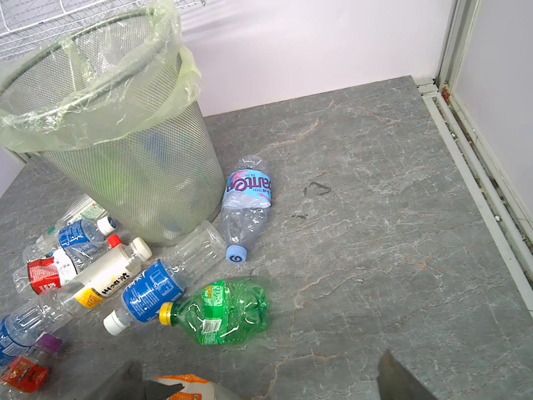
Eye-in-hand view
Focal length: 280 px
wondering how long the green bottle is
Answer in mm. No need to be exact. 154
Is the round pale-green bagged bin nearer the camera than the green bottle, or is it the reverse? round pale-green bagged bin
